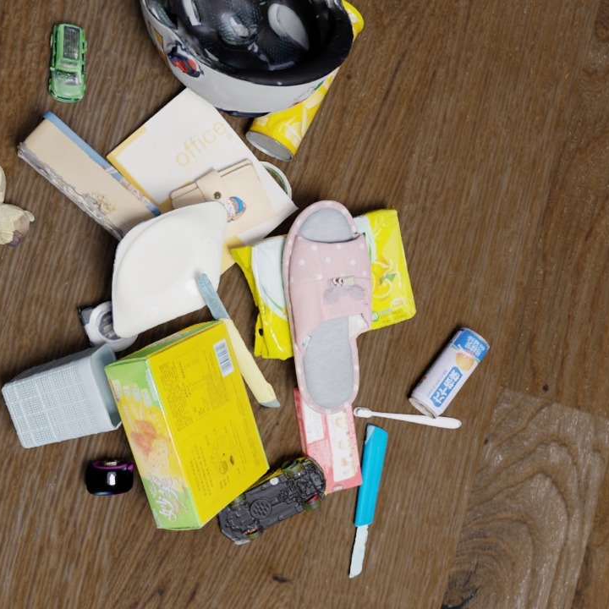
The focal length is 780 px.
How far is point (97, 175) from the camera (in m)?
0.877
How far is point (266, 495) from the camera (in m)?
1.016
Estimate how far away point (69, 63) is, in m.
0.904
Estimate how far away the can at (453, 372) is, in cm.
113.5
